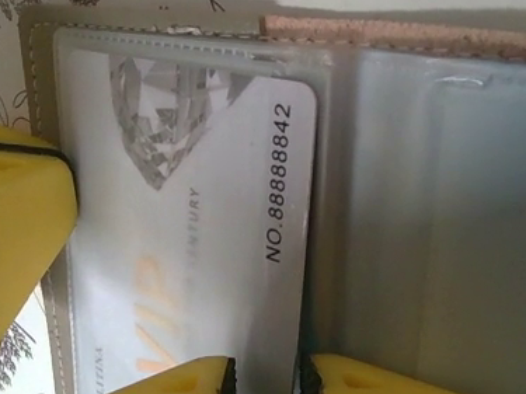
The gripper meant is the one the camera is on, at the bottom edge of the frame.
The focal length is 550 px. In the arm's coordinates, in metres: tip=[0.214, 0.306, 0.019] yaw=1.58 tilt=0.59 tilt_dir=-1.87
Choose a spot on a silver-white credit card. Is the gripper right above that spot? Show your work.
Silver-white credit card: pixel (197, 241)
Spot straight below the gripper: (270, 379)
Gap right in the image: about -0.015 m
Gap up in the image: about 0.022 m
Image right, in the arm's axes = (cos(yaw), sin(yaw)) = (cos(1.58), sin(1.58)) = (-0.009, 1.000)
Image up, in the arm's axes = (-sin(yaw), cos(yaw)) = (-1.000, -0.009)
Move = gap right * image right + gap up * image up = -0.015 * (-0.009, 1.000) + 0.022 * (-1.000, -0.009) = (-0.022, -0.015) m
New position = tip + move = (0.214, 0.306) + (-0.022, -0.015) = (0.192, 0.291) m
Length of the move = sqrt((-0.022)^2 + (-0.015)^2) = 0.027 m
Lined up (within 0.02 m)? 0.027 >= 0.02, so no
